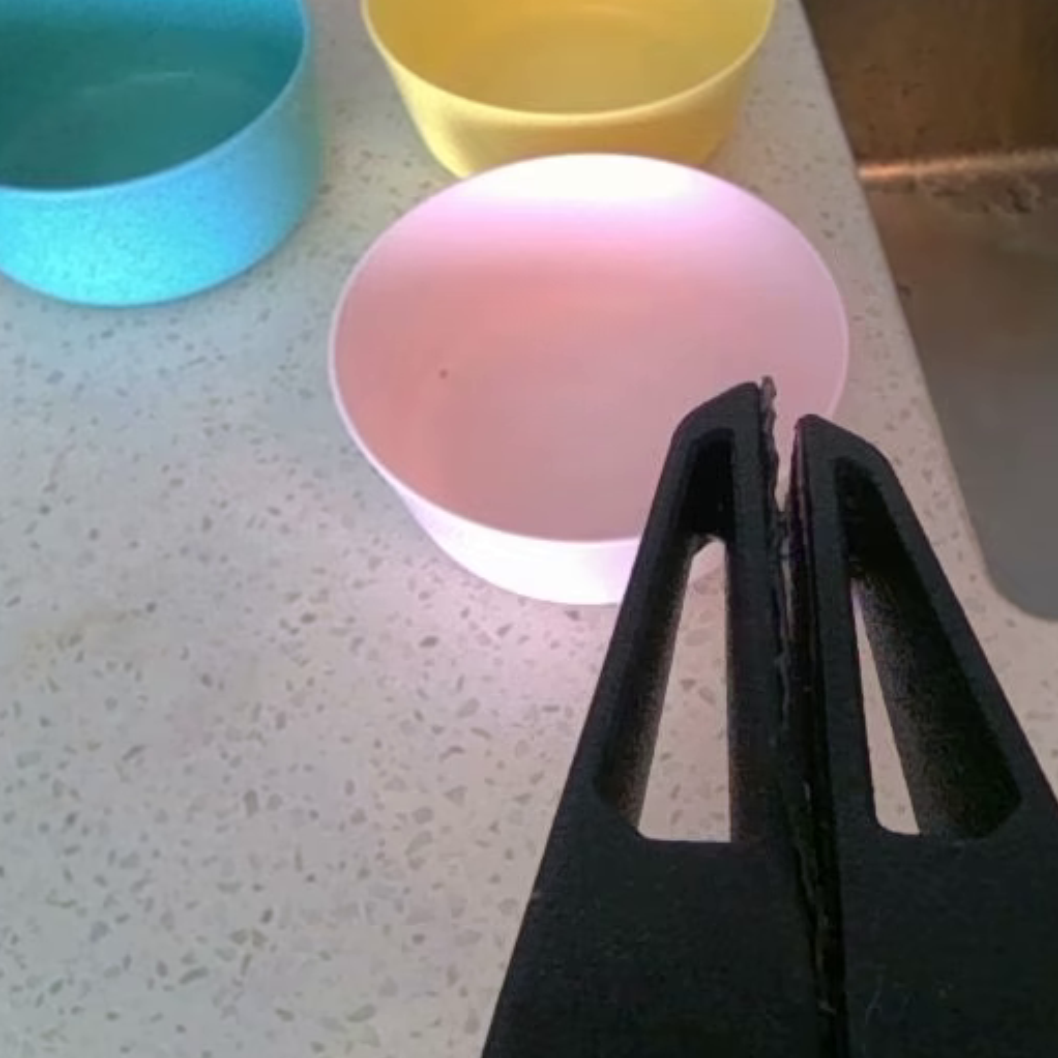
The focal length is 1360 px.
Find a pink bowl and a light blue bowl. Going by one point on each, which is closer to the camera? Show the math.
Pink bowl: pixel (593, 288), depth ≈ 36.9 cm
Light blue bowl: pixel (96, 81), depth ≈ 41.8 cm
Compare the depths: 36.9 < 41.8
Closer to the camera: pink bowl
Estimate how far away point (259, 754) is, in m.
0.308
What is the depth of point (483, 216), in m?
0.356
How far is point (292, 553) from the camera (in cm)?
34.0
